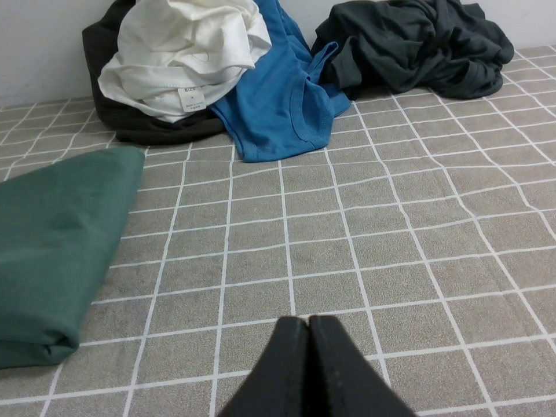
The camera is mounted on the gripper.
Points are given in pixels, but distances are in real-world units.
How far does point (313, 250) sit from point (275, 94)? 24.3 centimeters
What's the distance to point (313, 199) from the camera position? 45.5 centimeters
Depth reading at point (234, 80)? 57.9 centimeters
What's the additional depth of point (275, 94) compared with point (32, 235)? 18.5 centimeters
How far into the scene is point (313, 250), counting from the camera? 39.7 centimeters
